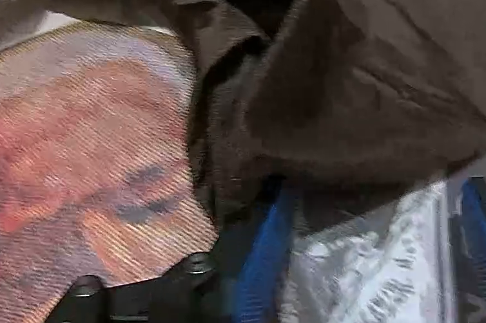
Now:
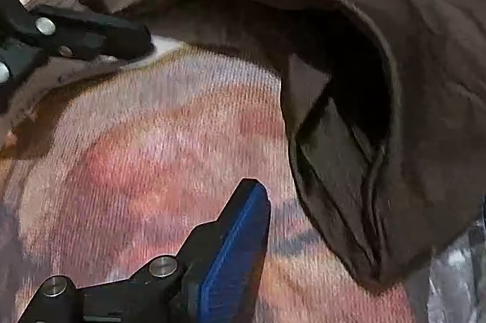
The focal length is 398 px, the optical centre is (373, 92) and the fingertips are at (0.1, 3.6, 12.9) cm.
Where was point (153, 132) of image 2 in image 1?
[37, 102]
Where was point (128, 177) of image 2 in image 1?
[12, 144]
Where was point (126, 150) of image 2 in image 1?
[13, 119]
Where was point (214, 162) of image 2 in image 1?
[83, 130]
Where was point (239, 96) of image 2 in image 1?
[115, 70]
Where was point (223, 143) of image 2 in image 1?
[94, 112]
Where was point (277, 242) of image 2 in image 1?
[123, 207]
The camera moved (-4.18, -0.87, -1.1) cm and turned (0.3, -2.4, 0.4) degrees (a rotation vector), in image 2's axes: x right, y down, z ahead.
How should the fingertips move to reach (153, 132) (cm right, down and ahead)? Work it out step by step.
In image 1: (37, 102)
Lens distortion: too large to triangulate
Depth by eye ≈ 12.3 cm
Right of the camera ≈ -7.6 cm
Down from the camera ≈ 1.4 cm
From the fingertips = (right, down, depth) - fingertips = (-7.6, 1.4, 12.3) - (0.1, 3.6, 12.9) = (-7.7, -2.2, -0.6) cm
If I closed now, would that point be between the fingertips? no
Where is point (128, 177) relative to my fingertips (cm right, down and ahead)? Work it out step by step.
In image 1: (12, 144)
Lens distortion: too large to triangulate
Depth by eye ≈ 11.1 cm
Right of the camera ≈ -8.1 cm
Down from the camera ≈ 2.8 cm
From the fingertips = (right, down, depth) - fingertips = (-8.1, 2.8, 11.1) - (0.1, 3.6, 12.9) = (-8.2, -0.8, -1.8) cm
If I closed now, would that point be between the fingertips? no
